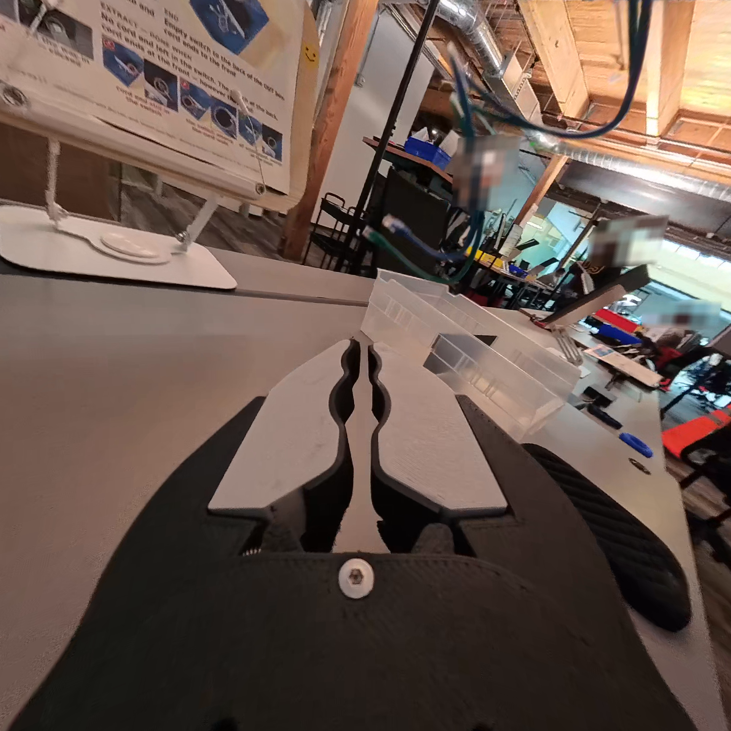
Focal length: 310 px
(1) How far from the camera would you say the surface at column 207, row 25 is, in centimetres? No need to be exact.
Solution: 29 cm
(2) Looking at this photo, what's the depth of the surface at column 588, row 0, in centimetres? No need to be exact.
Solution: 314 cm
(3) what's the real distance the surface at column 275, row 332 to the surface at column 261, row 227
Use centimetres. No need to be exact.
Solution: 396 cm
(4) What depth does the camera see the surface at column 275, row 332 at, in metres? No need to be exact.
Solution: 0.39 m
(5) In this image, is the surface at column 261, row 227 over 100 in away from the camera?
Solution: Yes
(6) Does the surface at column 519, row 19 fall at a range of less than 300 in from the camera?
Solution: Yes
